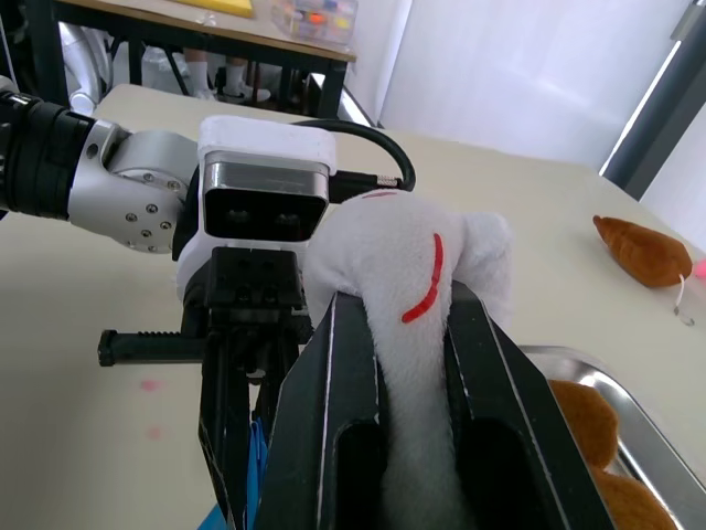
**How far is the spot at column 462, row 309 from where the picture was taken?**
73 mm.

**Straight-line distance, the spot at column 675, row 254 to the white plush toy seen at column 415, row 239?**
531 mm.

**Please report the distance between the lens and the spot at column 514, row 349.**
66 mm.

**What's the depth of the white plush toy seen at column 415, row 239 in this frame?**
80 mm.

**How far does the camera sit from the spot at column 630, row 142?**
936 mm.

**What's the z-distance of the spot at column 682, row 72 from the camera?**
841 mm.

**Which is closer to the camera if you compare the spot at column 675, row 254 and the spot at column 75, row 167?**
The spot at column 75, row 167.

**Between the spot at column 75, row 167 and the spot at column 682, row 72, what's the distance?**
1055 mm.

